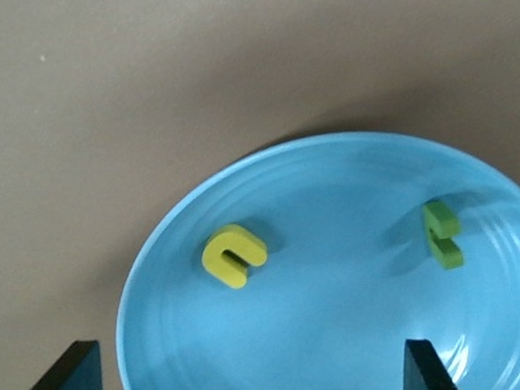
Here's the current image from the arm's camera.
Estimate the distance between the fingertips and the blue plate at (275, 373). Answer in cm.
about 8.8 centimetres

